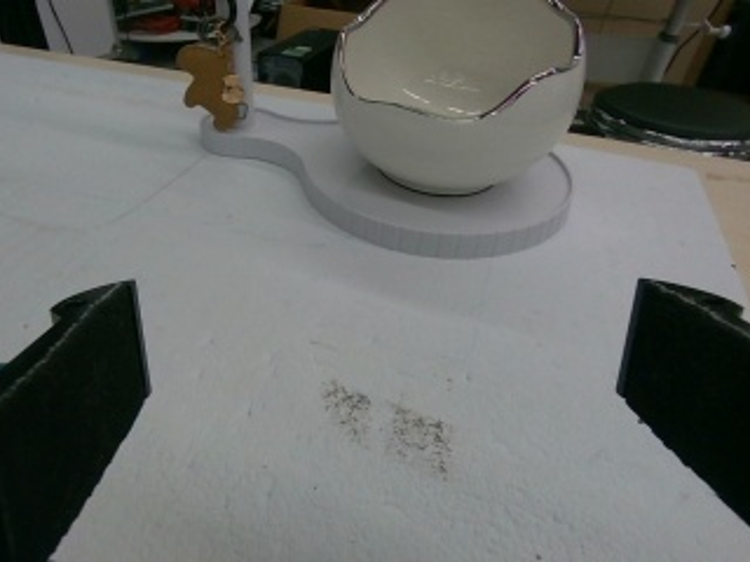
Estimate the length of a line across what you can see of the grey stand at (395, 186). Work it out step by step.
Real size ≈ 24.0 cm
Edges: (202, 147), (563, 220)
Apparent size = sqrt((563 - 202)^2 + (220 - 147)^2) = 368 px
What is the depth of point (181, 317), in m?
0.229
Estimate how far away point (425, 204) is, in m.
0.284
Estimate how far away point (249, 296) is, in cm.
24.2
